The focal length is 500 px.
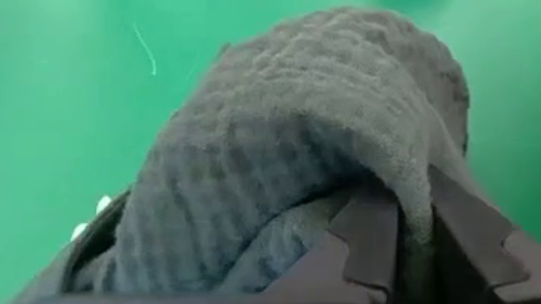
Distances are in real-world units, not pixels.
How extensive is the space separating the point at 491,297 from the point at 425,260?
27 mm

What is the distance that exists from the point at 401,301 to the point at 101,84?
29.0cm

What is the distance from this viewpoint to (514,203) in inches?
11.03

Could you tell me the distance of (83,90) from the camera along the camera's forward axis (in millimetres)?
332

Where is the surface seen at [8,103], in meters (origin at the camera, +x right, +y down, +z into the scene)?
(-0.157, -0.031, 0.328)

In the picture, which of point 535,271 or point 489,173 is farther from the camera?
point 489,173

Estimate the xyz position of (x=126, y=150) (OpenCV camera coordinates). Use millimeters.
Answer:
(-83, -2, 308)

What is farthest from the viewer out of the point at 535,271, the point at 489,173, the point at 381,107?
the point at 489,173

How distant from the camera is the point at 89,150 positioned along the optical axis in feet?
1.01

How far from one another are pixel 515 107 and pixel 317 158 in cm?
27.2

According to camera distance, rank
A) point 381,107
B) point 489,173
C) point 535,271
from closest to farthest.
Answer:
point 535,271, point 381,107, point 489,173

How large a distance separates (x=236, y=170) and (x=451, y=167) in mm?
47

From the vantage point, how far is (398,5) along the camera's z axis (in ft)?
1.21

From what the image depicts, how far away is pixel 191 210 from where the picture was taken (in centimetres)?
10.5

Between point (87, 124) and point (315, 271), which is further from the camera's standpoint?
point (87, 124)

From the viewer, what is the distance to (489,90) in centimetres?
32.5

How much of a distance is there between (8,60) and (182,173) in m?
0.29

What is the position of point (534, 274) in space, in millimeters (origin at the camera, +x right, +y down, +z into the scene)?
(33, 15, 58)

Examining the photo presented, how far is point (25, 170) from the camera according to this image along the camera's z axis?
0.992 feet

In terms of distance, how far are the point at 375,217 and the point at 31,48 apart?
333 millimetres

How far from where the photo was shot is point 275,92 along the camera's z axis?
0.10 m

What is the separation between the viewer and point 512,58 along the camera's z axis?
0.34m

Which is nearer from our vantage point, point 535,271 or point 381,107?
point 535,271
